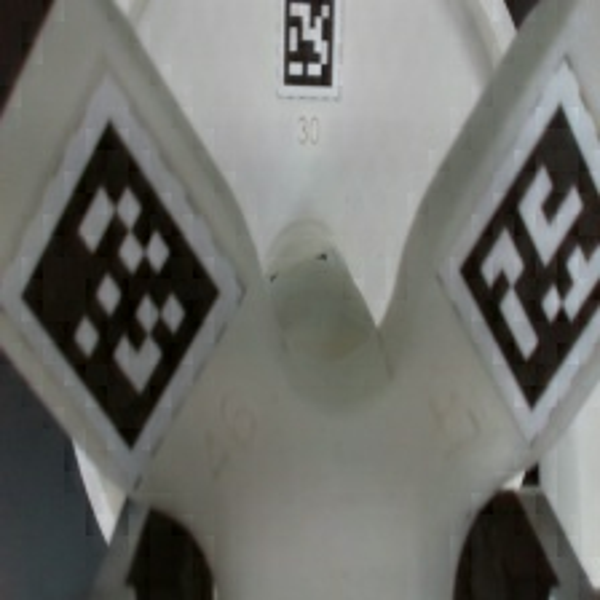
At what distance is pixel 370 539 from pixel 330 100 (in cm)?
12.3

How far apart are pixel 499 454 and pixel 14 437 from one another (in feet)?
0.667

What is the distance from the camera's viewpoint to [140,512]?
0.070m

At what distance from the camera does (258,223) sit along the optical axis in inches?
7.07

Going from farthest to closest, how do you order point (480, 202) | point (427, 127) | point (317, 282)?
1. point (427, 127)
2. point (317, 282)
3. point (480, 202)

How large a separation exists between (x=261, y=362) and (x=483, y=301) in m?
0.034

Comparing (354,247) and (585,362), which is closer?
(585,362)

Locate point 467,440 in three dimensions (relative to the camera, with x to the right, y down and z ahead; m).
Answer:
(0.026, 0.013, 0.069)

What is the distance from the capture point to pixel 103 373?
0.062 metres

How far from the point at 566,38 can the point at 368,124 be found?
12.1 cm

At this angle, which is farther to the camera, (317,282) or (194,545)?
(317,282)

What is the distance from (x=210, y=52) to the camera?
17.0cm

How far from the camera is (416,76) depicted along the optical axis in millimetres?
173

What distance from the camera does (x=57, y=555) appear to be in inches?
7.78

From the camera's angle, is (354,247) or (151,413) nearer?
(151,413)

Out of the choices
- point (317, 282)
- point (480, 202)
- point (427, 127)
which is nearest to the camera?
point (480, 202)

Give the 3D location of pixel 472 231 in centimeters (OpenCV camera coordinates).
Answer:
(2.4, -0.5, 6.1)

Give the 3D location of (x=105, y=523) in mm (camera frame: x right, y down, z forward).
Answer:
(-85, 55, 182)

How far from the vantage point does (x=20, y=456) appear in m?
0.192

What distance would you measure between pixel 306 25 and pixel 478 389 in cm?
12.7

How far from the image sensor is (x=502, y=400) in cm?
6.6

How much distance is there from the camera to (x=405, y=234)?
0.181 metres
